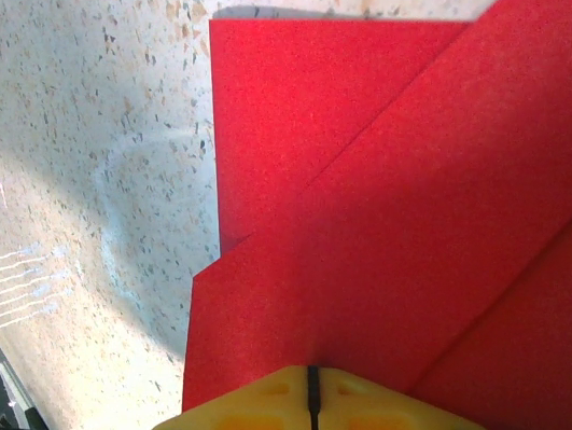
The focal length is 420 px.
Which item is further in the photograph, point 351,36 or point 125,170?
point 125,170

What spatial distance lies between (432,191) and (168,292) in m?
0.102

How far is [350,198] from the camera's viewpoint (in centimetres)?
7.1

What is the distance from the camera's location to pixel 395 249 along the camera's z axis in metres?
0.067

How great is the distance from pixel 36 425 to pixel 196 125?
538 millimetres

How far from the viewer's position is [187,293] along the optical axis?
12.8 cm

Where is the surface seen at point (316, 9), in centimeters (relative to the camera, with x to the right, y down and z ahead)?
(0.5, -3.2, 6.7)

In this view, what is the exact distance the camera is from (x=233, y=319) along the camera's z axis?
107 mm

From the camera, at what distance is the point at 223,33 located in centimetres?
8.2

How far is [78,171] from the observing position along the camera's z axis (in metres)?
0.168

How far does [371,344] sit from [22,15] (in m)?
0.175

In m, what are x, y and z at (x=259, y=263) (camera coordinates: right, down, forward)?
(-0.006, 0.011, 0.093)

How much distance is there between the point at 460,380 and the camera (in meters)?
0.065

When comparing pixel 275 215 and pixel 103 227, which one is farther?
pixel 103 227

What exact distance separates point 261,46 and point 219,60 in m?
0.013

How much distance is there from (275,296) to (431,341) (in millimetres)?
37

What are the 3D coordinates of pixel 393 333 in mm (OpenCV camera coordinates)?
(19, 21, 71)

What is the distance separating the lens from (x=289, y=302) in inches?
3.51

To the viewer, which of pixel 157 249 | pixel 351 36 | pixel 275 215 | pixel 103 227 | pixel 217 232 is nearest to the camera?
pixel 351 36

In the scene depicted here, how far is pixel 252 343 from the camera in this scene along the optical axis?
104mm

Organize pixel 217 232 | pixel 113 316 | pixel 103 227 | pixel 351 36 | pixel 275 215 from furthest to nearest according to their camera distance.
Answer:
pixel 113 316 > pixel 103 227 > pixel 217 232 > pixel 275 215 > pixel 351 36

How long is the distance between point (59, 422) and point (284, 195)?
1.417 feet

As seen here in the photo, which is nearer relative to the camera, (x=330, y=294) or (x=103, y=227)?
(x=330, y=294)
